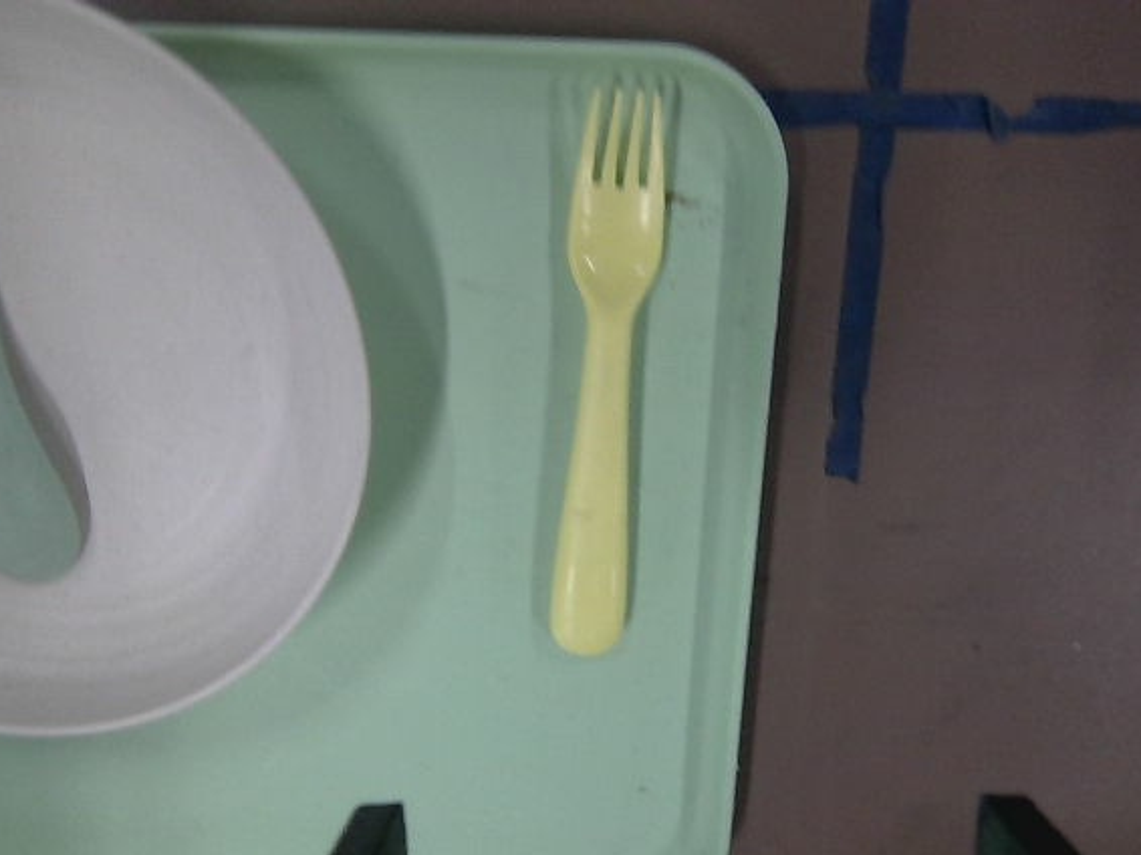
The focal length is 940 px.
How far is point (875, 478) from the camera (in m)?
0.273
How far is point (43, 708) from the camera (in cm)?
27.6
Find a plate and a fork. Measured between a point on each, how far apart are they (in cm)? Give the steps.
Plate: at (176, 297), depth ≈ 25.2 cm
Fork: at (619, 190), depth ≈ 24.9 cm
Difference in the image plane ≈ 12.3 cm
Depth difference = 25.2 − 24.9 = 0.3 cm
Total distance = √(difference in the image plane² + depth difference²) = √(12.3² + 0.3²) = 12.3 cm
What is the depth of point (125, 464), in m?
0.264
